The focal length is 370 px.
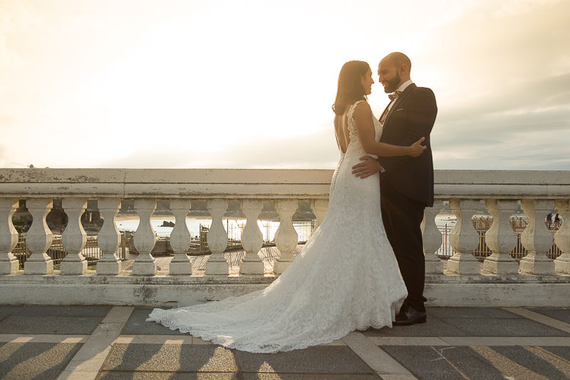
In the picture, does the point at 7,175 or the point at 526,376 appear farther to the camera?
the point at 7,175

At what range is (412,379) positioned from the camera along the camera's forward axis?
206 cm

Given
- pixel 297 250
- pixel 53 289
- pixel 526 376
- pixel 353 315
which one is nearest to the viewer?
pixel 526 376

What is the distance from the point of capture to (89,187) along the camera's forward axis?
3.55 meters

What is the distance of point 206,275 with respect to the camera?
11.8ft

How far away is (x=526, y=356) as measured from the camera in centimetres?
240

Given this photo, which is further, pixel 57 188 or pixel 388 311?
pixel 57 188

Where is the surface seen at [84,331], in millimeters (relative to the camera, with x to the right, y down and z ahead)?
(-1516, 1066, 2762)

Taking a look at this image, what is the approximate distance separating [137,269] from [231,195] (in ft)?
3.86

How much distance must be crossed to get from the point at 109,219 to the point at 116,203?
174mm

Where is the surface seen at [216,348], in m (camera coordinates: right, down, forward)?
(-0.47, 1.08, 2.50)

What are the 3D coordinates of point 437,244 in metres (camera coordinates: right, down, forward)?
(1.57, 0.56, 3.75)

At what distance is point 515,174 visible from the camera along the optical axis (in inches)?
150

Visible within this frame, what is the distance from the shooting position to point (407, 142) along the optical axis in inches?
119

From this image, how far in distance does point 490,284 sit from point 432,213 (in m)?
0.93

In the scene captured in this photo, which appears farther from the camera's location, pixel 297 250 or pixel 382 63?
pixel 297 250

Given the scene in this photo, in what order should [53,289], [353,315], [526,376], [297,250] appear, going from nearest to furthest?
[526,376] < [353,315] < [53,289] < [297,250]

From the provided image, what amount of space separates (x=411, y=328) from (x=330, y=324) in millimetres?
720

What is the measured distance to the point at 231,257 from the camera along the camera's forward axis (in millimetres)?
26078

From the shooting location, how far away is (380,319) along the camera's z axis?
286cm

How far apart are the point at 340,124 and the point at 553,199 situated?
245 cm

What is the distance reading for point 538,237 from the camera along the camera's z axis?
383 centimetres

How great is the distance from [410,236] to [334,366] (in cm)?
137
